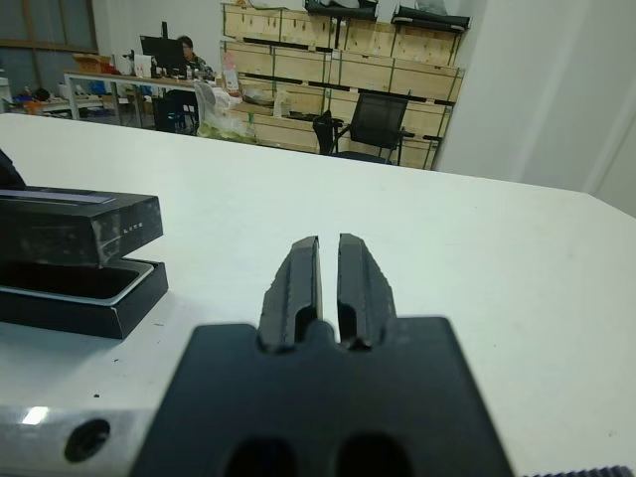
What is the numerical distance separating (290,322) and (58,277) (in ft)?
0.56

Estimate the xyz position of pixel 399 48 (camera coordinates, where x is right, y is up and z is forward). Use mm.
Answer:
(639, 1848, 2622)

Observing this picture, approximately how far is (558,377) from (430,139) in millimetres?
2818

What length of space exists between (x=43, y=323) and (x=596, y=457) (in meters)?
0.29

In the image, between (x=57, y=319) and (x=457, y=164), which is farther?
(x=457, y=164)

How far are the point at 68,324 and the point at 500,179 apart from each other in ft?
9.58

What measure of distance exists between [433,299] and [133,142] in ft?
1.97

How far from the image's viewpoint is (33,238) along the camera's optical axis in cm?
14.0

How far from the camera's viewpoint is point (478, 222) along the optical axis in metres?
0.39

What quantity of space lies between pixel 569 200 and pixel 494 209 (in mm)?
230

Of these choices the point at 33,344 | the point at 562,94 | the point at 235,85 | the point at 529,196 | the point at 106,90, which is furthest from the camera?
the point at 106,90

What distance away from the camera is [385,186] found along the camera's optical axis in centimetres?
48.9

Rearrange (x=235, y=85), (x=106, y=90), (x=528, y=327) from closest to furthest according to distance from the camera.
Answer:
1. (x=528, y=327)
2. (x=235, y=85)
3. (x=106, y=90)

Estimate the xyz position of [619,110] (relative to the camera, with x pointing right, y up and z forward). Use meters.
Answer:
(2.139, 1.061, 2.086)

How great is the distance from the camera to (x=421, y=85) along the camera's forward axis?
8.172 ft

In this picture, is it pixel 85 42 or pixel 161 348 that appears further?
pixel 85 42

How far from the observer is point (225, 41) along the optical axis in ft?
8.79

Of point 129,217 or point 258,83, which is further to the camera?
point 258,83

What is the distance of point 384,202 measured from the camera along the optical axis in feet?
1.37

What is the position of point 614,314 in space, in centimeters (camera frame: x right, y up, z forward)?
(23.8, -4.9, 24.0)

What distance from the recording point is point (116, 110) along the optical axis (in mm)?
3459

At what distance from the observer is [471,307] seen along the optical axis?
0.736ft

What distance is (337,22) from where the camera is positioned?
99.29 inches
